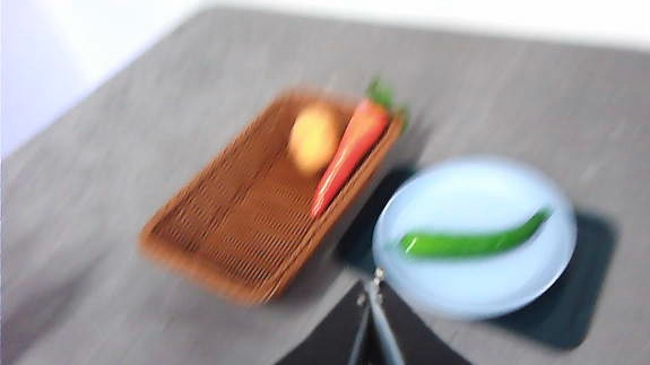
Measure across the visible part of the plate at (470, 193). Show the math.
True size ≈ 20.3 cm
Edge pixels: (373, 237), (575, 237)
Size in the image = 575 − 373 = 202 px
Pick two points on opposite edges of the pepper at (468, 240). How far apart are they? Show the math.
True size ≈ 14.1 cm
Edge pixels: (404, 251), (538, 228)
Size in the image = √((538 − 404)² + (251 − 228)²) = 136 px
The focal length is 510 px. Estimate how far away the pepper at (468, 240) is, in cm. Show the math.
Depth = focal length × true size ÷ size in the image = 510 × 14.1 ÷ 136 = 52.9 cm
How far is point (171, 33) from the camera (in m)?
0.990
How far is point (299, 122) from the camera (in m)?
0.620
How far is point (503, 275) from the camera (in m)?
0.511
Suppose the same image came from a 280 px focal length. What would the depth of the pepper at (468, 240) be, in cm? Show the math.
Depth = focal length × true size ÷ size in the image = 280 × 14.1 ÷ 136 = 29.0 cm
